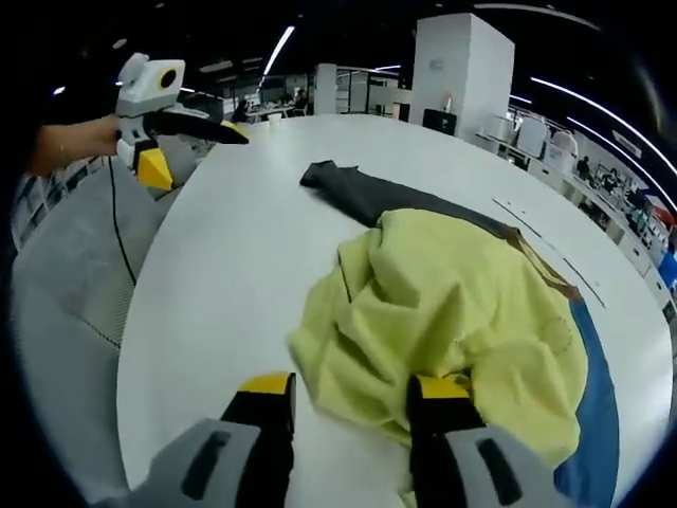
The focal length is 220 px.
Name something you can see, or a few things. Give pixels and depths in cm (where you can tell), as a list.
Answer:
- blue template (598, 407)
- dark grey garment (391, 196): 29.4 cm
- thin white strip (550, 249)
- crumpled yellow-green garment (456, 318): 11.4 cm

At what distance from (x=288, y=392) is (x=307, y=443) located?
3.9 centimetres

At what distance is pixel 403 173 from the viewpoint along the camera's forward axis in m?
0.393

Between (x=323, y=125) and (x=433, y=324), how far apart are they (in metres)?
1.061

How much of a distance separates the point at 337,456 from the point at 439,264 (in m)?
0.142

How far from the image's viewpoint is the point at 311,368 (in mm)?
126

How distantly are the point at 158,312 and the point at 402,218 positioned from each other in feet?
0.827

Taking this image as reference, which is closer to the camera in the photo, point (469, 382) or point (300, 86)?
point (469, 382)

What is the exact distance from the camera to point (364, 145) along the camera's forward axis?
0.554 metres

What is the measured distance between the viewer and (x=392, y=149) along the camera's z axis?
1.771ft

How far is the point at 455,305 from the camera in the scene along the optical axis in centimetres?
12.1

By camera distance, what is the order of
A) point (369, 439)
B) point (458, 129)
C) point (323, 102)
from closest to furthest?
point (369, 439)
point (458, 129)
point (323, 102)

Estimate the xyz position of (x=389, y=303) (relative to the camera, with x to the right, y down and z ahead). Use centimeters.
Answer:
(2.7, 2.1, 14.5)

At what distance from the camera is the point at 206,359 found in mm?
123

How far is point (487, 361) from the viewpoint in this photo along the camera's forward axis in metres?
0.109

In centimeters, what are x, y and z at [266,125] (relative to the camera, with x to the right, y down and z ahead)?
(-47.7, -84.5, 102.0)

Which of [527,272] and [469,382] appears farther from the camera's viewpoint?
[527,272]

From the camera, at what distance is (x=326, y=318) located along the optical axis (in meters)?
0.153
